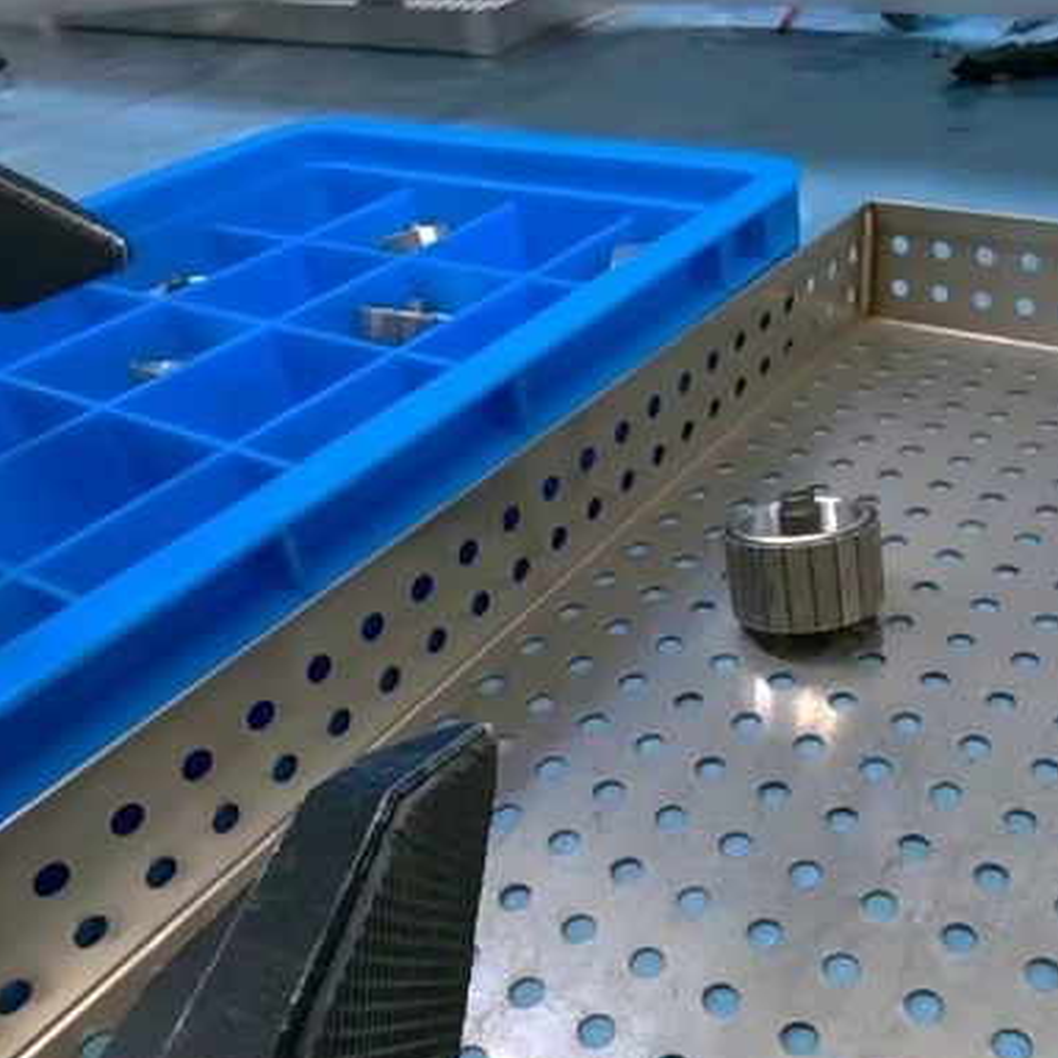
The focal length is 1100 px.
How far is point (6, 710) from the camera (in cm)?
16.5
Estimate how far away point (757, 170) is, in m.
0.349
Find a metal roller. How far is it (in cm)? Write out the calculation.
Location: (804, 552)
Opposite edges: (727, 562), (882, 562)
Apparent span = 882 − 727 = 155 px
Physical span ≈ 3.5 cm
Depth = focal length × physical span / apparent span = 1100 × 3.5 / 155 = 24.8 cm
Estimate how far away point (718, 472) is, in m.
0.315
